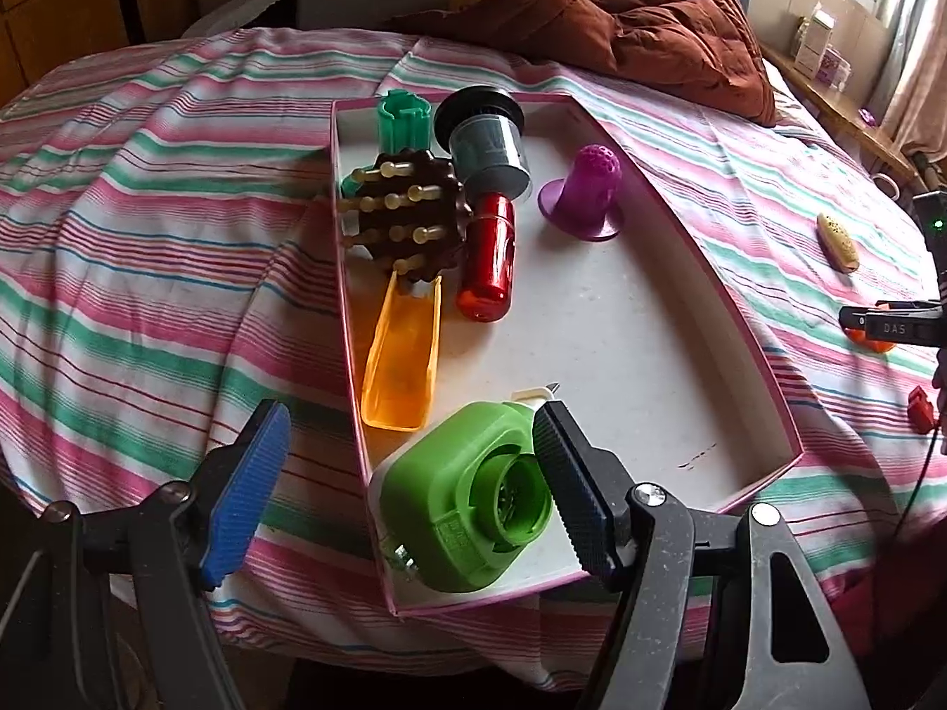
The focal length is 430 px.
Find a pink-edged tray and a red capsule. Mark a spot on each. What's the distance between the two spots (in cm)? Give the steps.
Pink-edged tray: at (744, 334), depth ≈ 16.9 cm
Red capsule: at (488, 257), depth ≈ 19.9 cm
Difference in the image plane ≈ 13.8 cm
Depth difference = 19.9 - 16.9 = 3.0 cm
Distance = √(difference in the image plane² + depth difference²) = √(13.8² + 3.0²) = 14.1 cm
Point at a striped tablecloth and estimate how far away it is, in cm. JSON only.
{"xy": [133, 236], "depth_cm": 24.7}
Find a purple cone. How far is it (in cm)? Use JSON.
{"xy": [586, 197], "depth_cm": 23.7}
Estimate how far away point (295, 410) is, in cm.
17.6
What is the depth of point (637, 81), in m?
0.415
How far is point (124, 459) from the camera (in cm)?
15.4
